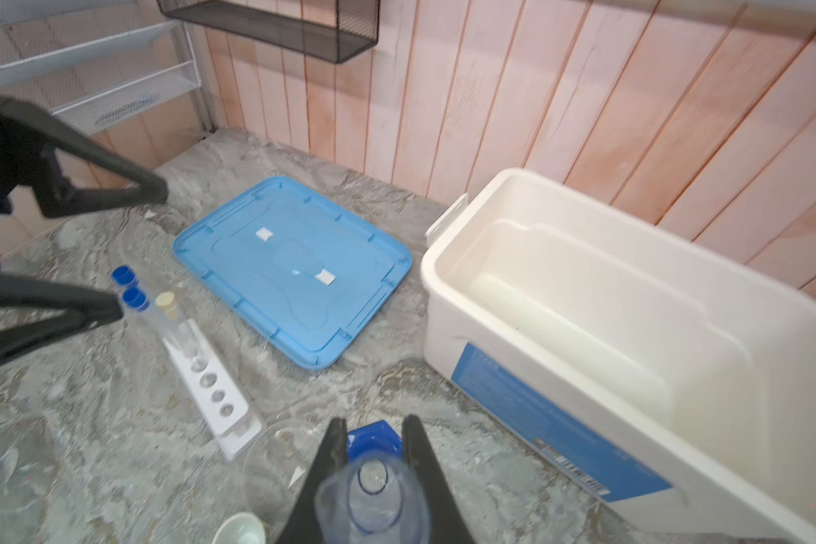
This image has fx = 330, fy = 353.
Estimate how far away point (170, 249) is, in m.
0.544
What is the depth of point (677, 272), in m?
0.371
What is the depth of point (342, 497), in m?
0.065
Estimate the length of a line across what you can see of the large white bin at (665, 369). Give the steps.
Physical span ~ 26.2 cm
Opposite edges: (602, 498), (711, 252)
Span in pixels = sqrt((711 - 602)**2 + (498 - 252)**2) = 269 px
